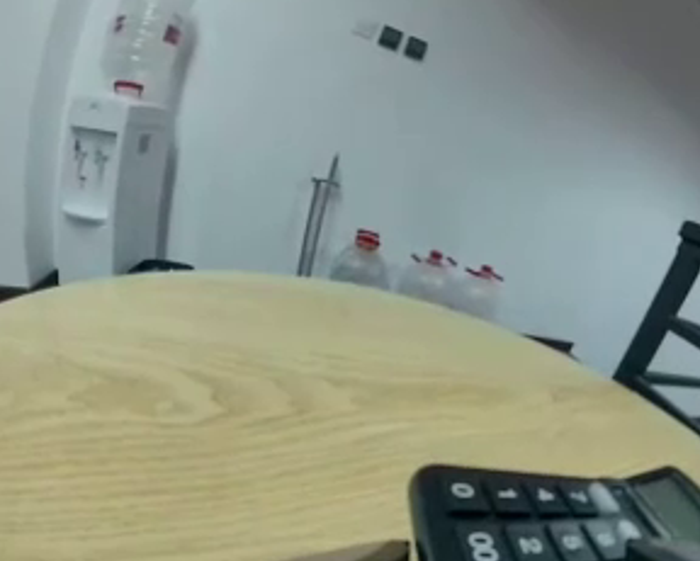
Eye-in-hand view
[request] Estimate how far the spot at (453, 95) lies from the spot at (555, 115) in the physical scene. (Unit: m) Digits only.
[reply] 0.5
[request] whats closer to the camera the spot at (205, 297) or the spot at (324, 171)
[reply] spot at (205, 297)
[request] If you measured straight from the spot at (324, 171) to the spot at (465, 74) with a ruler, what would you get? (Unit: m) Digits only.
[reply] 0.7
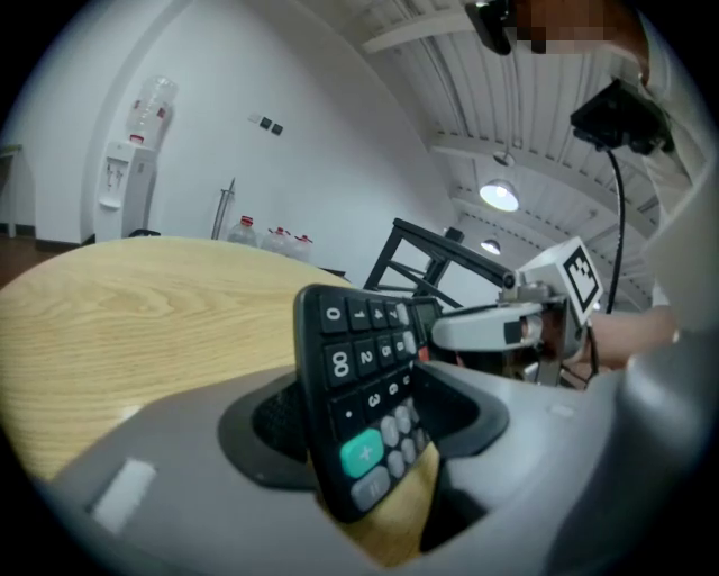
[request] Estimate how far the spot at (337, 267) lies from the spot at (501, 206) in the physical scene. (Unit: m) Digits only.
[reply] 2.3
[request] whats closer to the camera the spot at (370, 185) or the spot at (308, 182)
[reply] spot at (308, 182)
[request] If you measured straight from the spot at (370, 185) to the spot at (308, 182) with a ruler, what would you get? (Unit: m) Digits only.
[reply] 0.8
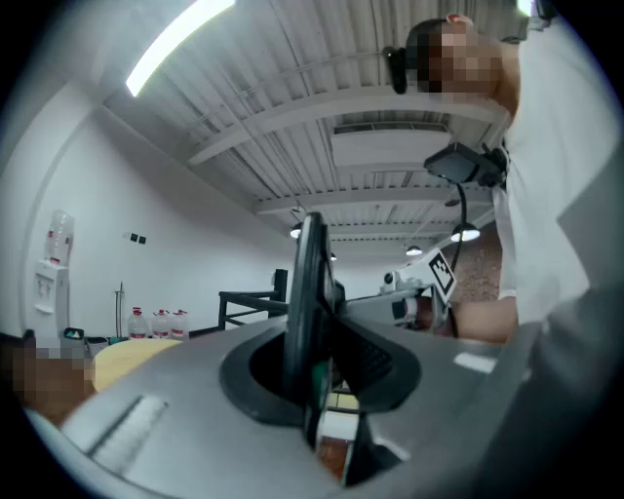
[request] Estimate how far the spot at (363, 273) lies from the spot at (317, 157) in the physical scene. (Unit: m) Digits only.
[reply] 4.4
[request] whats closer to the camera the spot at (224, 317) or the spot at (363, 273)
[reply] spot at (224, 317)
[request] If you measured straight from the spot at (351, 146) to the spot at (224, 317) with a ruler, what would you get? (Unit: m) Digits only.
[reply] 2.1
